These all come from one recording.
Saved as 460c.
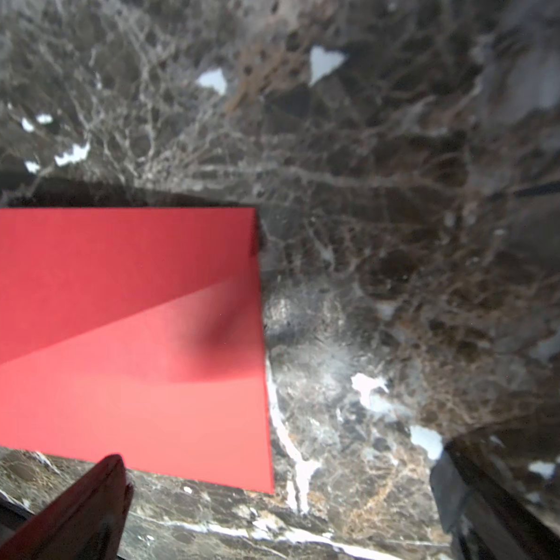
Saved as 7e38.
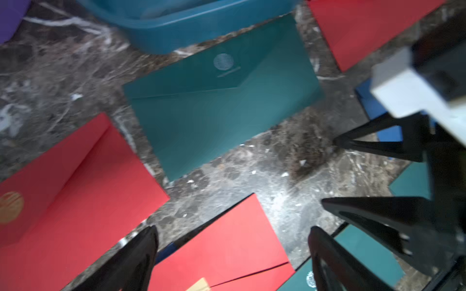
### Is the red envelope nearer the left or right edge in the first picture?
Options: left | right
left

